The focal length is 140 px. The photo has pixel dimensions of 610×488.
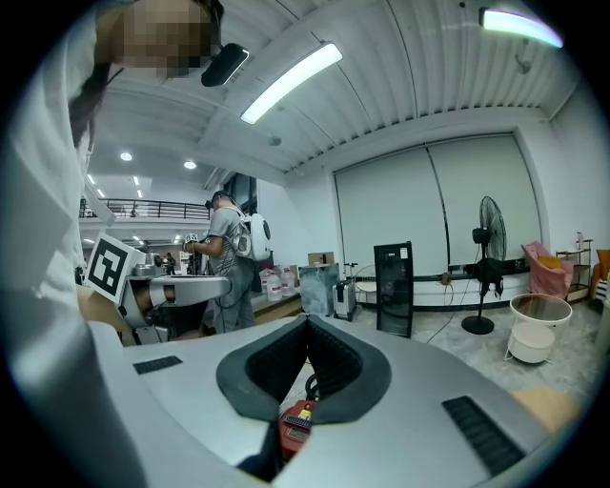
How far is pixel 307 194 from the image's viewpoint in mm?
2952

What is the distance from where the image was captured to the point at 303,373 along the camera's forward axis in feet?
3.501

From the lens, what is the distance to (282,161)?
2.772 meters

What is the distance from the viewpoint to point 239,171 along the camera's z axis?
8.105 feet

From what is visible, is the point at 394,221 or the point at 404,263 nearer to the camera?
the point at 404,263

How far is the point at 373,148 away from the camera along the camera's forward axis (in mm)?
2080

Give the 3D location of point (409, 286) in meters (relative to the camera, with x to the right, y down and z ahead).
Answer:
(1.023, 0.419, 1.240)

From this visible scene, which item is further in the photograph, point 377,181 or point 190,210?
point 190,210

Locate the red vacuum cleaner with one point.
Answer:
(297, 423)

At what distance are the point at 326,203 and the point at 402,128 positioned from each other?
1.889m

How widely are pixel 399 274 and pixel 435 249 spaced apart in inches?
46.73

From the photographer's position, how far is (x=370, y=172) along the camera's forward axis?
92.77 inches

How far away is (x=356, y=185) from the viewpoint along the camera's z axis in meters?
2.530

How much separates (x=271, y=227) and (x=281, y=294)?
181.5 cm

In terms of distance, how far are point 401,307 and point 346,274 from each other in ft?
4.602

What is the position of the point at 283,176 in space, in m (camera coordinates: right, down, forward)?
(-0.569, -1.608, 3.179)

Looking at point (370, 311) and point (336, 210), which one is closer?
point (370, 311)

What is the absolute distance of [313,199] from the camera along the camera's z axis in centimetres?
287.0
